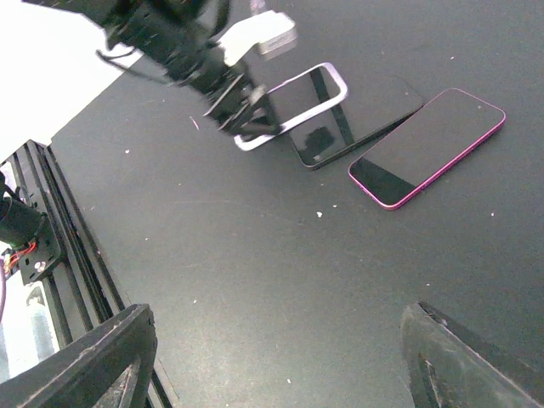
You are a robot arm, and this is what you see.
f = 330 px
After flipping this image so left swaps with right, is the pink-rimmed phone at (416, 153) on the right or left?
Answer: left
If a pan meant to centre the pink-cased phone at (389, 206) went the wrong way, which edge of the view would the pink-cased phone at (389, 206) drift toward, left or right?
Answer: right
